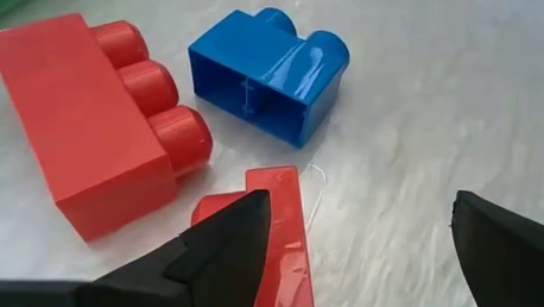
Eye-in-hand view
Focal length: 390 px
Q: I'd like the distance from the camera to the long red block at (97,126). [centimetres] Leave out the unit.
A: 14.1
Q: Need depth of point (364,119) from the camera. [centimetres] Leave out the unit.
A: 19.5
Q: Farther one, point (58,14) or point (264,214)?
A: point (58,14)
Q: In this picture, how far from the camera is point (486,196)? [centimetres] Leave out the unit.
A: 17.2
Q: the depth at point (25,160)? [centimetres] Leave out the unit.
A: 17.0
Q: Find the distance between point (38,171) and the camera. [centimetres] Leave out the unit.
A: 16.7
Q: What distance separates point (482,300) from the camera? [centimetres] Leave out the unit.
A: 8.3
